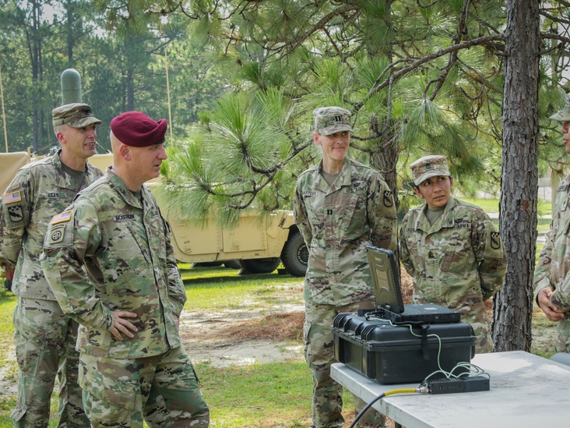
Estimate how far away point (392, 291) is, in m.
2.764
